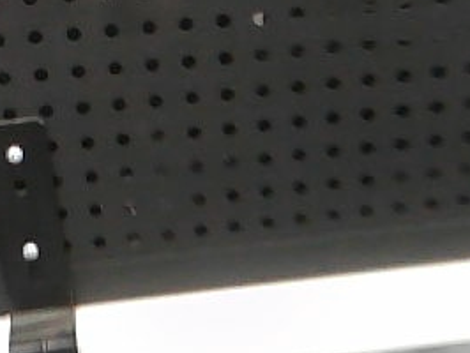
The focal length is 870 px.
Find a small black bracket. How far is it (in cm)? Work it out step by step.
Location: (16, 161)
Endpoints: (6, 287), (69, 277)
Size in the image = sqrt((69 - 6)**2 + (287 - 277)**2) = 64 px
True size ~ 2.9 cm
Distance from the camera = focal length * true size / size in the image = 870 * 2.9 / 64 = 39.4 cm
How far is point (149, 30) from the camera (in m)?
0.374
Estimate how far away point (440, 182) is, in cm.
41.1
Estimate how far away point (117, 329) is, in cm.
40.6
